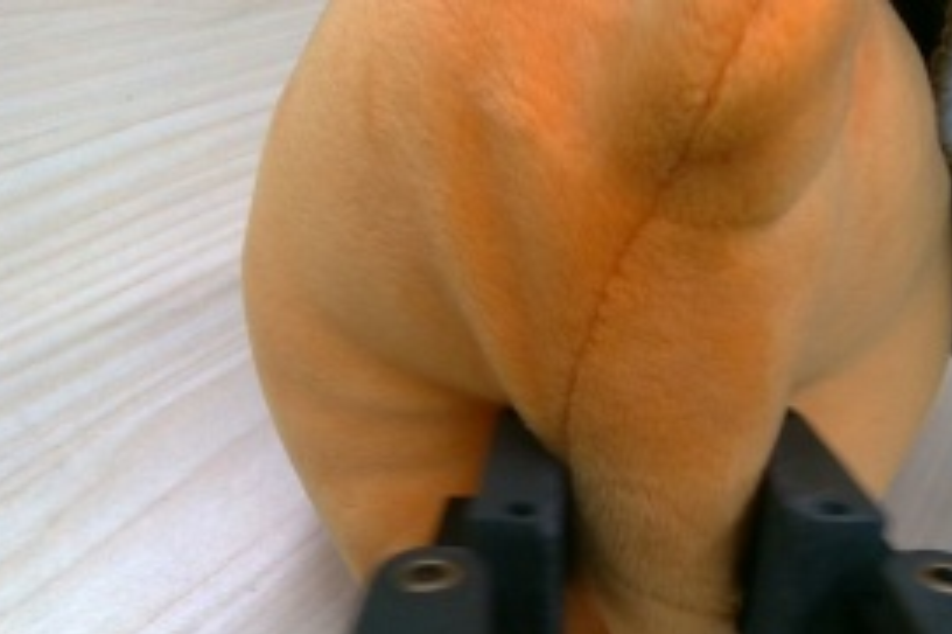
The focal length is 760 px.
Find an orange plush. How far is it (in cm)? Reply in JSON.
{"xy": [607, 229], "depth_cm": 6.9}
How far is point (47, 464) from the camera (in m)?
0.15
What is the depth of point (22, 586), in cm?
13.6
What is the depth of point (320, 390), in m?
0.10
